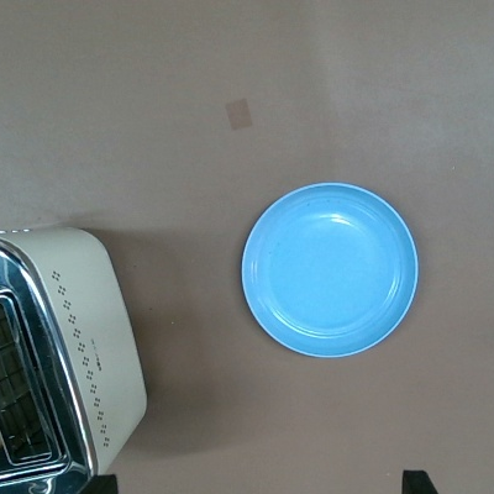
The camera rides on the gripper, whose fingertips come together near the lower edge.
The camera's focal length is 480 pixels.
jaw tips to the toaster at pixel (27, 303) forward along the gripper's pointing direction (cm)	22.1
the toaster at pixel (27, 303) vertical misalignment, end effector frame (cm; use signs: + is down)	-4.2
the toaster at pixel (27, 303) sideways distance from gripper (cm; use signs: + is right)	-20.4
